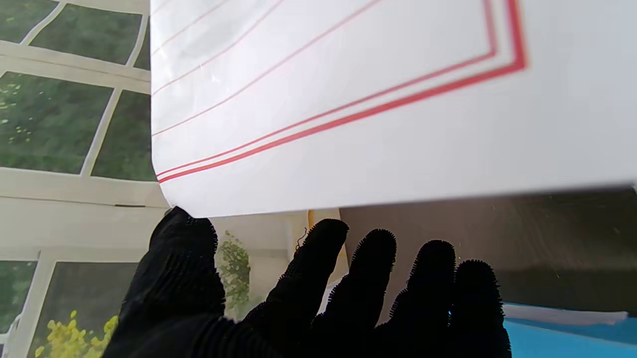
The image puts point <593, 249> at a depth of 15.1 cm.
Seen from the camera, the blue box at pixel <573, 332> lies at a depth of 11.7 cm.
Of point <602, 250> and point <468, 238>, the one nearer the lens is point <602, 250>.
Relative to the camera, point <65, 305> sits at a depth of 31.9 cm.
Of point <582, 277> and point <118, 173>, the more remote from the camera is point <118, 173>.
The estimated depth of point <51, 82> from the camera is 46.5 cm.
